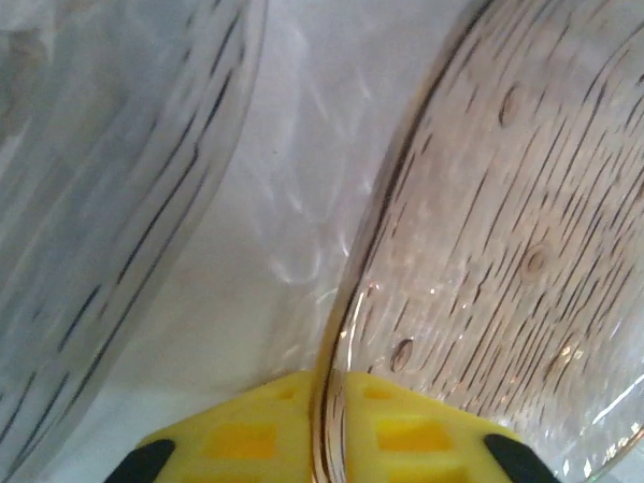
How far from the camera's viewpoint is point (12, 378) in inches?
2.61

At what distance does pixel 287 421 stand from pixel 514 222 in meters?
0.080

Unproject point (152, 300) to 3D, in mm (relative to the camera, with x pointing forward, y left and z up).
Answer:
(73, 29, -10)

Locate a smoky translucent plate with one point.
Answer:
(515, 246)

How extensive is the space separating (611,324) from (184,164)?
0.160 meters

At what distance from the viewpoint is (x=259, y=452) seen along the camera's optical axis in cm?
6.3

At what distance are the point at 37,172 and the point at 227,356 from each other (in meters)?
0.045

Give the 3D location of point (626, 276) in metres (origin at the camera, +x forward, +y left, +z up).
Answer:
(0.148, -0.107, -0.013)

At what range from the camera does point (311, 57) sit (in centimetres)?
7.3

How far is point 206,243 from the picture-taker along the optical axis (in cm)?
7.4

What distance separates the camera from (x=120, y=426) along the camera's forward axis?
0.077 meters

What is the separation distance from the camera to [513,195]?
0.109m

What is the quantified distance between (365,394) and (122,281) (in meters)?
0.048

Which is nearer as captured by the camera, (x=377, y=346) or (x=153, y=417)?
(x=153, y=417)

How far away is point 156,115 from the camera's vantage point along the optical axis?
65 millimetres

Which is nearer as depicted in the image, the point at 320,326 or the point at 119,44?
the point at 119,44

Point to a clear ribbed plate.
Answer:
[84, 194]

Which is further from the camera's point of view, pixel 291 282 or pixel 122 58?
pixel 291 282

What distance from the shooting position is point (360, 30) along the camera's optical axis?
76mm
